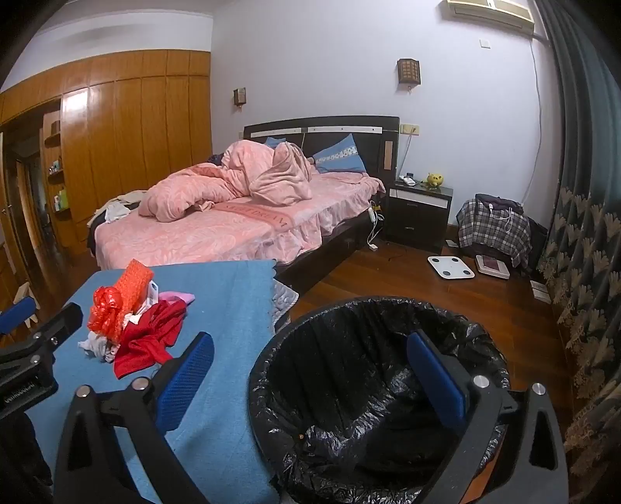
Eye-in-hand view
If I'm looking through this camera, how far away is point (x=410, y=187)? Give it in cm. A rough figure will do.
162 centimeters

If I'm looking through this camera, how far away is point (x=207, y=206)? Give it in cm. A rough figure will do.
119 centimeters

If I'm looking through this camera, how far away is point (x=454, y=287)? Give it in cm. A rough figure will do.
131 centimeters

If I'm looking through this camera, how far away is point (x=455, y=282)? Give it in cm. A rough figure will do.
136 centimeters

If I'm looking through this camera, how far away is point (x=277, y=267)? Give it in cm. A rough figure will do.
104 centimeters

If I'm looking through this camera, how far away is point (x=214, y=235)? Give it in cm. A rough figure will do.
87 centimeters

